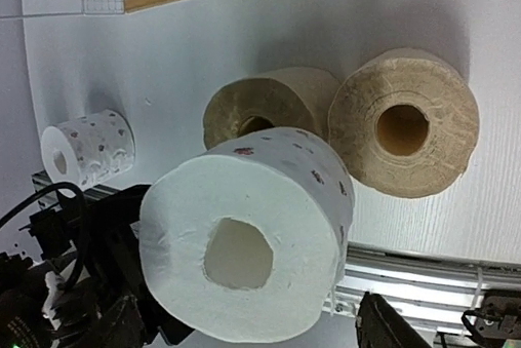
To place the beige roll at (403, 115) at the white roll at (88, 149), which direction across the image would it travel, left or right?
left
Depth from the camera, the white roll at (88, 149) as reference: is the beige roll at (403, 115) closer or farther?
closer
